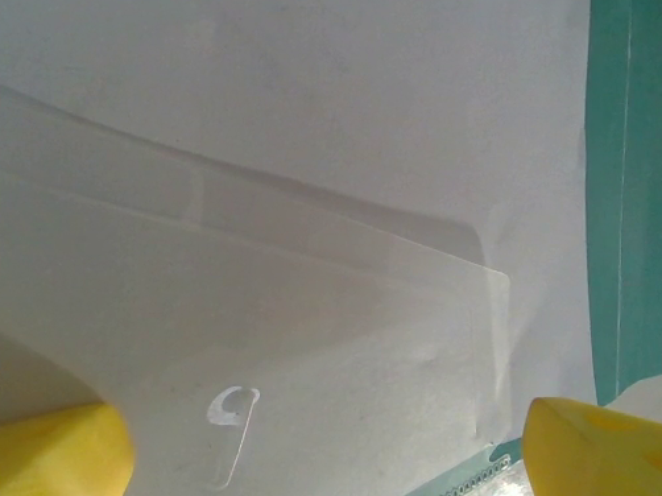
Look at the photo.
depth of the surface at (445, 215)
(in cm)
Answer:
11
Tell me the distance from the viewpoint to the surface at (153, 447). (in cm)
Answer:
9
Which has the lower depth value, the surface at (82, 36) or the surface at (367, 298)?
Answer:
surface at (82, 36)
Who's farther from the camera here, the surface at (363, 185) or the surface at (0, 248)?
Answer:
surface at (363, 185)
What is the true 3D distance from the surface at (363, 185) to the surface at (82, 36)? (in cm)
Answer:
5
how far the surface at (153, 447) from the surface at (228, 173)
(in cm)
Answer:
5
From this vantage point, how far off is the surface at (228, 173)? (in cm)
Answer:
8
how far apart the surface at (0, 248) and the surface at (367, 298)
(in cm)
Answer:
7
